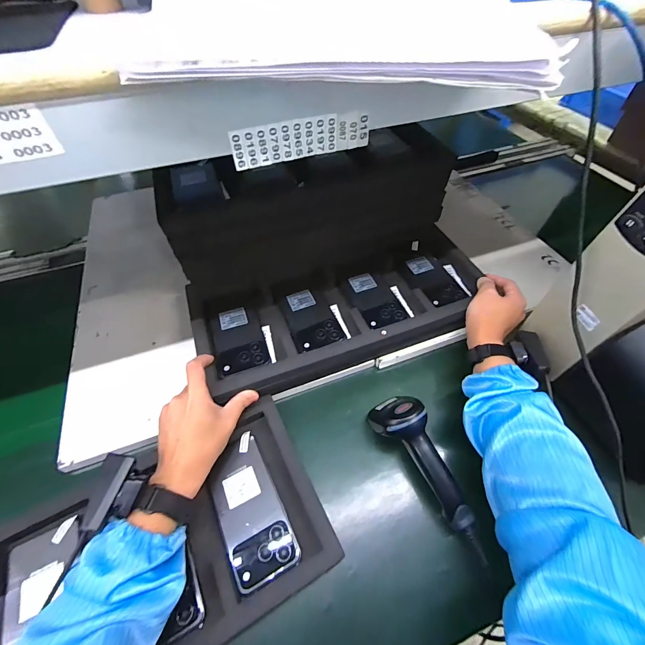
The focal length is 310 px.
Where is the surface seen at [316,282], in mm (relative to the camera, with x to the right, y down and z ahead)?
(-11, -71, 556)

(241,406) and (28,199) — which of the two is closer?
(241,406)

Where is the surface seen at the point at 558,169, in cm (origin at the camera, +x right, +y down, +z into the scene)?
(74.4, -48.1, 98.3)

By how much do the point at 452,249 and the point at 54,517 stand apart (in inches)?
29.03

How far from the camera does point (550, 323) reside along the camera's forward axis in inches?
17.99

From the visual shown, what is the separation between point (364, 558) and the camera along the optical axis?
1.228 ft

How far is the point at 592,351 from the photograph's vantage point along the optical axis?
40.1 cm

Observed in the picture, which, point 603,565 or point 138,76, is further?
point 603,565

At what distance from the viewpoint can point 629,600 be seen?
204 millimetres

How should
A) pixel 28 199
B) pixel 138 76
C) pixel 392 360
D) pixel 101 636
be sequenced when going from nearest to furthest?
pixel 138 76 < pixel 101 636 < pixel 392 360 < pixel 28 199

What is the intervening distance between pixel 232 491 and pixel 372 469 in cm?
18.9

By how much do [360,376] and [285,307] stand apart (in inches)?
6.85

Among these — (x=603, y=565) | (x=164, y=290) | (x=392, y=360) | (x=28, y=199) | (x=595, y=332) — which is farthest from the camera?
(x=28, y=199)

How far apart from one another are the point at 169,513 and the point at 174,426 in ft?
0.285

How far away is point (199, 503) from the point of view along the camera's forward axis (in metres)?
0.386

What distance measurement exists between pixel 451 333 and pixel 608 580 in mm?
359

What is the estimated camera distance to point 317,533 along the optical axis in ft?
1.206

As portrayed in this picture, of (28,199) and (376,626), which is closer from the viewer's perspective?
(376,626)

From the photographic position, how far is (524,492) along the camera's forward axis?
31.4cm

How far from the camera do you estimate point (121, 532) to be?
30.1cm

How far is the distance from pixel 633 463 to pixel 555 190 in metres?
0.952

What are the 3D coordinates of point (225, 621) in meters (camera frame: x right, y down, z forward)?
(-0.099, 0.305, 0.319)

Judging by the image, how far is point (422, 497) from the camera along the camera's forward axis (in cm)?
42.0
